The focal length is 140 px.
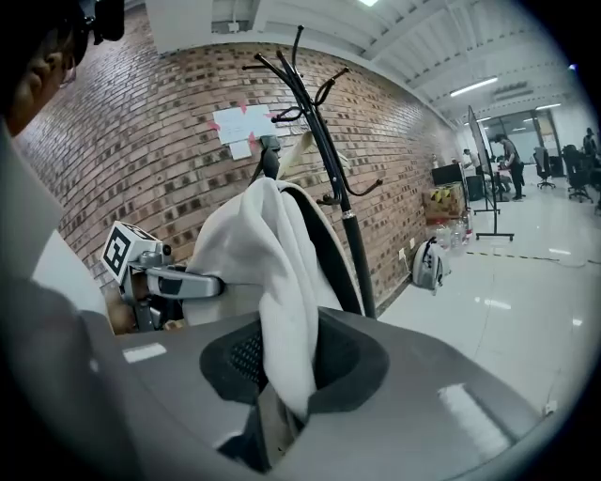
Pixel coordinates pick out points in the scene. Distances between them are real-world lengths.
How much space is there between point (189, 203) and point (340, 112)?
1.12 m

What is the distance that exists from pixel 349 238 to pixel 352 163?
65.7 centimetres

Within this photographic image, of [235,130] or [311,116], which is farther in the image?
[235,130]

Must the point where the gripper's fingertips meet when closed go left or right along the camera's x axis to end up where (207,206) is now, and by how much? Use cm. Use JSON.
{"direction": "left", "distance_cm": 40.8}

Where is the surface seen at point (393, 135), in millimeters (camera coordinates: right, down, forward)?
(915, -1017, 1055)

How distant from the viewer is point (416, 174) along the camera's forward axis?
1.23 metres

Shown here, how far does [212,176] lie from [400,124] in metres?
1.90

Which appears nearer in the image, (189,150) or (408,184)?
(189,150)

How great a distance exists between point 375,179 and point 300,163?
607 mm

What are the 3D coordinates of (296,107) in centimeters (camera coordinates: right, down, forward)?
(-1.6, -49.6, 41.8)

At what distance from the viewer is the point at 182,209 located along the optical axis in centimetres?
51.3

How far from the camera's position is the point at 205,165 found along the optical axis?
534 millimetres

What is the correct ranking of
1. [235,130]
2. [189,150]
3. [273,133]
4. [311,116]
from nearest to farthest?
[311,116], [189,150], [235,130], [273,133]

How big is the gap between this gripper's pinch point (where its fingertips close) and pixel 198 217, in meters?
0.64

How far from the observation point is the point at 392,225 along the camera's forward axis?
1046mm

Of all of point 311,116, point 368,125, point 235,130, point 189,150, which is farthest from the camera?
point 368,125

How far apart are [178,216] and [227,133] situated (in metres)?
0.46

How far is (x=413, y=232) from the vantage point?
1.21 meters

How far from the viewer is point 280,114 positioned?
51.9 cm

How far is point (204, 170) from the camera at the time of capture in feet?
1.76

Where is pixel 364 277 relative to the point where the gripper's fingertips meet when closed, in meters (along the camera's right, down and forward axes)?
(0.247, 0.089, 0.386)

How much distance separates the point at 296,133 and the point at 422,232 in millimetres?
1597

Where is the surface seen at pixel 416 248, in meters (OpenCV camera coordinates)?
(1.226, 0.095, 1.253)

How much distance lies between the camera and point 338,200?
425 millimetres

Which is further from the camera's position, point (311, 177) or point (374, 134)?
point (374, 134)

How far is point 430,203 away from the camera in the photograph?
1.21 metres

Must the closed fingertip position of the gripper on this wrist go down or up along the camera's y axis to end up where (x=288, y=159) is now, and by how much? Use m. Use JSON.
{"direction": "up", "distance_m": 0.305}
